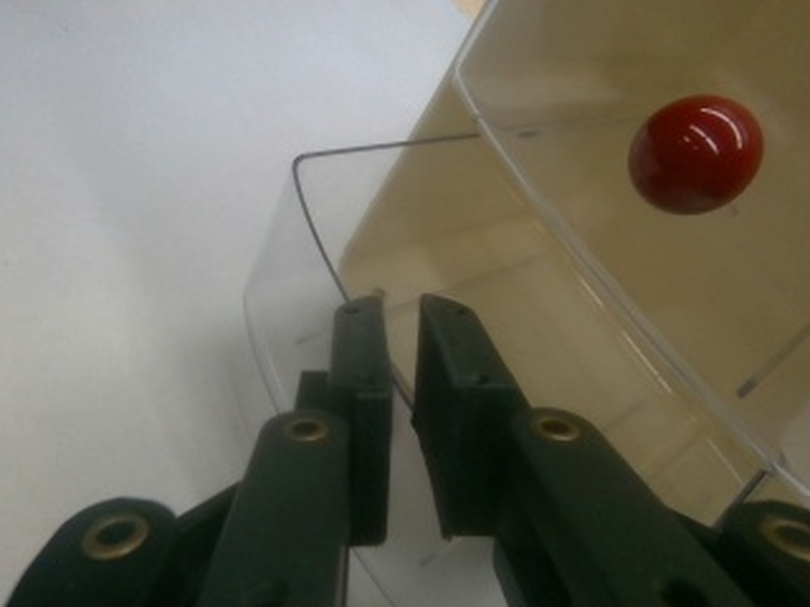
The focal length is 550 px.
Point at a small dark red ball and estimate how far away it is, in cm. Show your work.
Pixel: (697, 145)
Edge pixels: (694, 97), (694, 213)
Size in pixels = 213 − 97 = 116 px
True size ≈ 1.7 cm
Depth = focal length × true size ÷ size in pixels = 550 × 1.7 ÷ 116 = 8.1 cm
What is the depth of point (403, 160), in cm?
16.2
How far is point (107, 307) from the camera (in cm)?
18.4
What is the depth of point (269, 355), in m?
0.196
